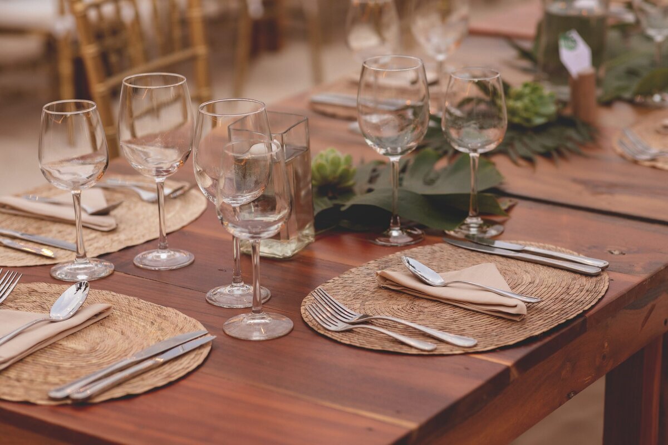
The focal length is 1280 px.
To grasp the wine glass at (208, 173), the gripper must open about 0.3 ft.
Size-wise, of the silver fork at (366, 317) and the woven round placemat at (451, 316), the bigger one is the woven round placemat.
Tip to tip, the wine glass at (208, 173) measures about 0.7 ft.
